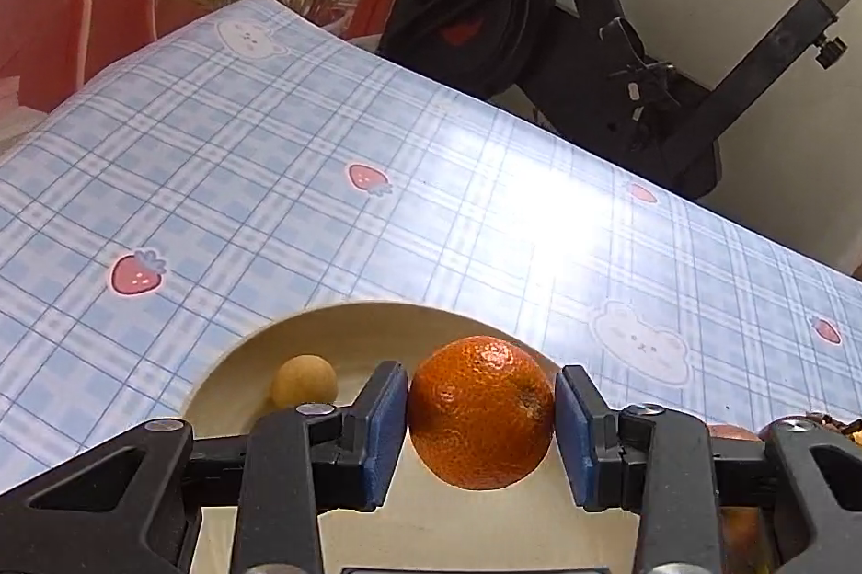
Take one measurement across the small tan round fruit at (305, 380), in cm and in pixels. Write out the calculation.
Real span: about 2.7 cm
Edge pixels: (270, 384), (338, 378)
Span in pixels = sqrt((338 - 270)^2 + (384 - 378)^2) = 68 px
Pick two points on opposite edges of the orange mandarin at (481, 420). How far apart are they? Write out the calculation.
Real span: about 3.4 cm
Edge pixels: (481, 334), (481, 490)
Span in pixels = 490 - 334 = 156 px
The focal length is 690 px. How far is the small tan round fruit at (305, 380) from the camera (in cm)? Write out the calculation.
Depth = focal length * real span / span in pixels = 690 * 2.7 / 68 = 27.4 cm
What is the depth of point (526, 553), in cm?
25.5
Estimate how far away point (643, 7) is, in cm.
135.1
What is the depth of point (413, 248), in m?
0.38
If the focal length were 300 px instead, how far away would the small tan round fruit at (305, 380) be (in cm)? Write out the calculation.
Depth = focal length * real span / span in pixels = 300 * 2.7 / 68 = 11.9 cm
